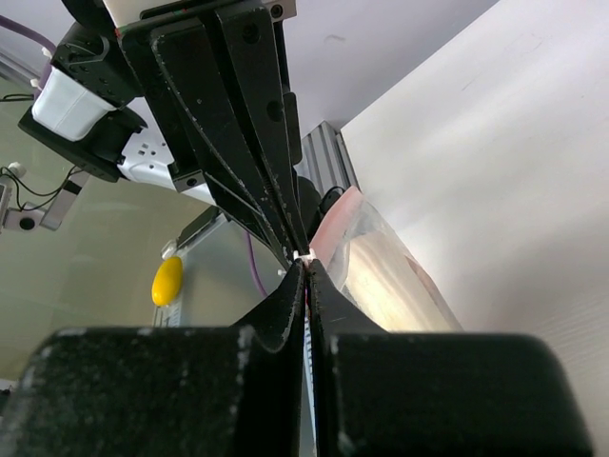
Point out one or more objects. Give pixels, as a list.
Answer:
- slider (305, 256)
- bag (381, 276)

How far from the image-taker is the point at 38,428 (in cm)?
2.9

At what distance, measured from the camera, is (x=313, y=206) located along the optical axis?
0.513m

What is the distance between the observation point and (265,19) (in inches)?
6.37

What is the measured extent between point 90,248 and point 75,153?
129.2 centimetres

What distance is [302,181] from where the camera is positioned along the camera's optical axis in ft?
1.676

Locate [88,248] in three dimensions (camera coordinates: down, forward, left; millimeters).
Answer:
(70, 1560, 930)

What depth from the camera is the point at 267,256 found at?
71.2 centimetres

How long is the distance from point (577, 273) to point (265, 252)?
50.3cm

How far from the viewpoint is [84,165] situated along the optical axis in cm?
47.7

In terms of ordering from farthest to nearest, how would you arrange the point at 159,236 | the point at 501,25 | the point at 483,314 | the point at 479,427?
the point at 159,236
the point at 501,25
the point at 483,314
the point at 479,427

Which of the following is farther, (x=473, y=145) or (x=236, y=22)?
(x=473, y=145)

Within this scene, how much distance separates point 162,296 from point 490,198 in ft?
2.378

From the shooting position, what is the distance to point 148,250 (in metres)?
1.696

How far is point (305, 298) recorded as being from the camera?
0.119 m

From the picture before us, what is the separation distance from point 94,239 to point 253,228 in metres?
1.609

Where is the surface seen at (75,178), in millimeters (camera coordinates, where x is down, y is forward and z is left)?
(-104, 725, 459)

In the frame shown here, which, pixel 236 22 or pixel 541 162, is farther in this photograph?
pixel 541 162
